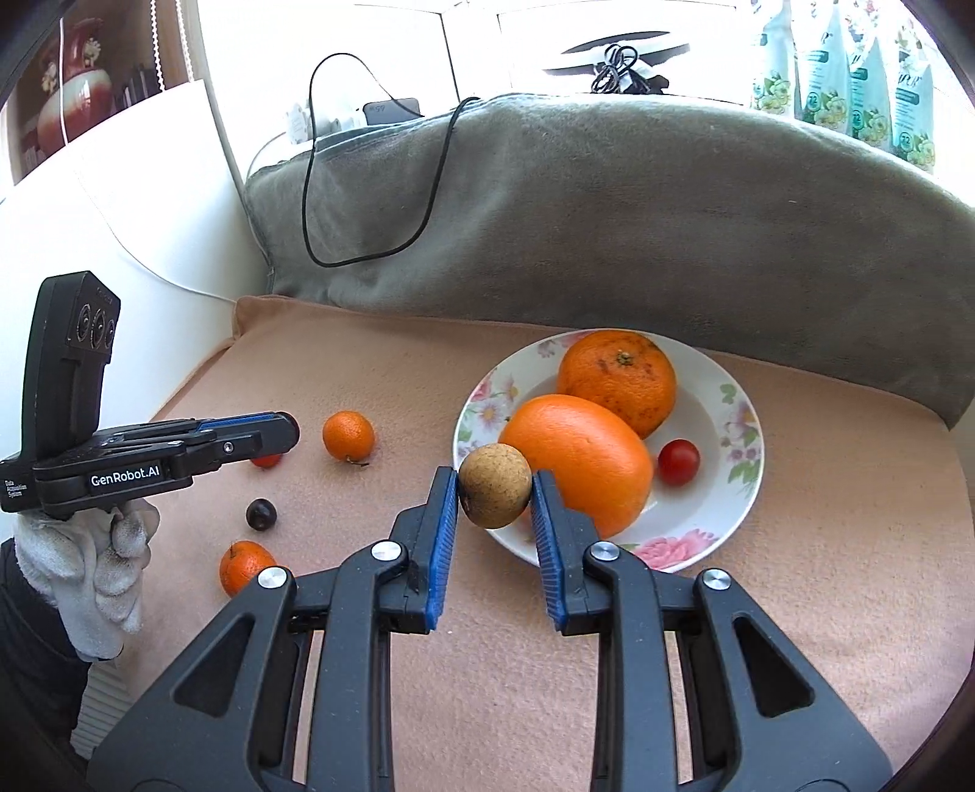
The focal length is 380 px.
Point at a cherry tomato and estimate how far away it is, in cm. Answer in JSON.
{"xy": [678, 462], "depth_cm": 18.2}
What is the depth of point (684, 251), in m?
0.205
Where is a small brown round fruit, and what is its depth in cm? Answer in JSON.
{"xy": [495, 485], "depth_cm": 11.0}
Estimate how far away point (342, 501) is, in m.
0.230
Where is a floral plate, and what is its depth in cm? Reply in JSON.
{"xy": [741, 451], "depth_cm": 17.2}
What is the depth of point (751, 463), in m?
0.162
